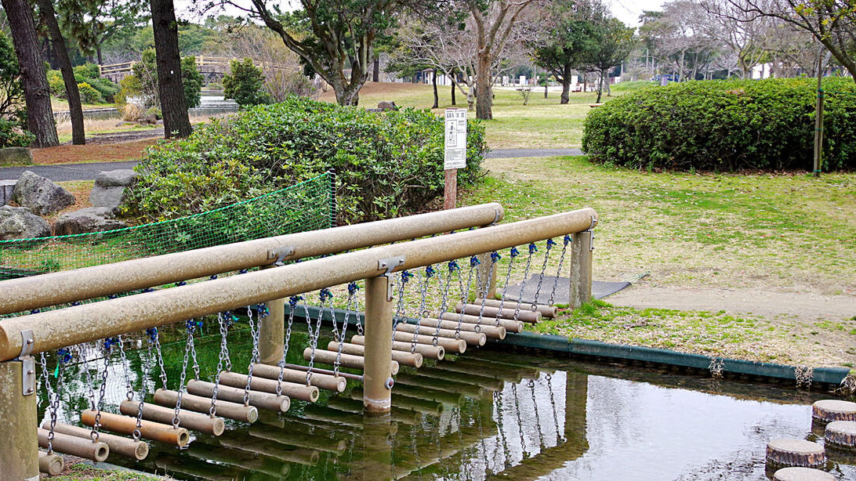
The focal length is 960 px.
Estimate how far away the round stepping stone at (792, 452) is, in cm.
541.0
